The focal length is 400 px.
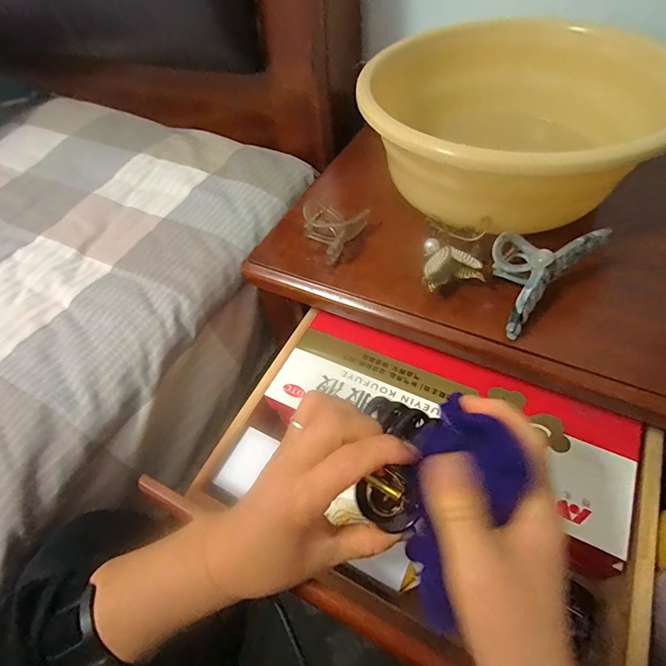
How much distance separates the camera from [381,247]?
1.412 ft

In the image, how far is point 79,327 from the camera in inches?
17.19

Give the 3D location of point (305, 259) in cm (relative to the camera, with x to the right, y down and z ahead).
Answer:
(-2.9, -7.7, 42.4)

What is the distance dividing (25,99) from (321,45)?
0.590 metres

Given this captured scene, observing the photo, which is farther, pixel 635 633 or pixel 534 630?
pixel 635 633

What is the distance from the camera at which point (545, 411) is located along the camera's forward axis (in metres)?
0.377

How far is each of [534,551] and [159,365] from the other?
37.2 cm

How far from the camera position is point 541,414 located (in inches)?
14.68

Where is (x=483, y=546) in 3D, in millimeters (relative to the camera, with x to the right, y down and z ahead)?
(70, 99, 186)

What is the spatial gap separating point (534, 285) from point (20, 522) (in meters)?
0.477

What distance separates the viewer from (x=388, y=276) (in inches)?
15.84

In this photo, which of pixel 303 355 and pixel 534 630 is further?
pixel 303 355

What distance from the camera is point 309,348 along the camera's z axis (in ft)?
1.450

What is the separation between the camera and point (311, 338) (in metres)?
0.447

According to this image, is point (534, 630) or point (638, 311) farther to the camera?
point (638, 311)

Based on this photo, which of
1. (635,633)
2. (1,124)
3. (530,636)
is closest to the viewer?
(530,636)

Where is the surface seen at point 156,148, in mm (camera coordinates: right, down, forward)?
(-276, -288, 626)

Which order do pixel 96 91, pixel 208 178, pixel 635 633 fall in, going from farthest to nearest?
pixel 96 91 > pixel 208 178 > pixel 635 633

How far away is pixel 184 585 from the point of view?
0.228m

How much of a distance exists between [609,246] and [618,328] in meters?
0.091

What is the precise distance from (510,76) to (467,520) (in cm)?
51.2

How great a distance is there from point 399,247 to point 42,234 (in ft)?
1.551

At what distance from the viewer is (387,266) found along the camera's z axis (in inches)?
16.15
